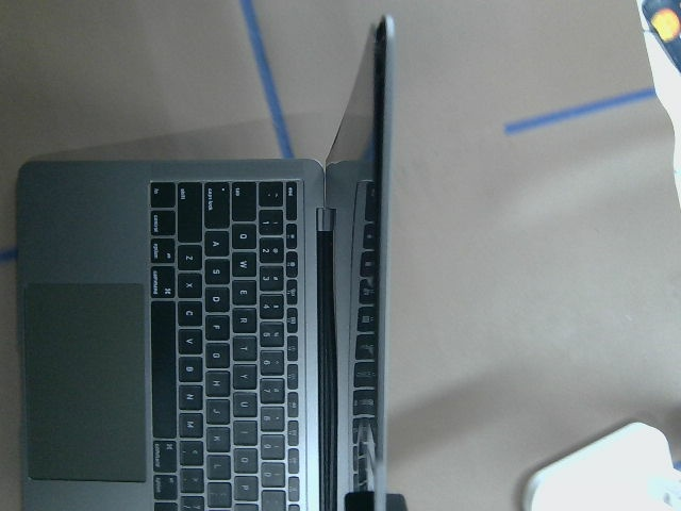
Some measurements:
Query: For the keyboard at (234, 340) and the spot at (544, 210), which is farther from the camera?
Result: the spot at (544, 210)
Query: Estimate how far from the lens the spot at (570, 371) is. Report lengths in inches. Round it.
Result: about 19 in
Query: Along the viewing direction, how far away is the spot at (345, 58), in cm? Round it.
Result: about 41 cm
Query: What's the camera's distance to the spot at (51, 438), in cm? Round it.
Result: about 34 cm
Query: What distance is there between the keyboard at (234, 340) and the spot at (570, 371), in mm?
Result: about 335 mm
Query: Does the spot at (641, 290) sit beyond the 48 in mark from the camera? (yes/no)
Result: no
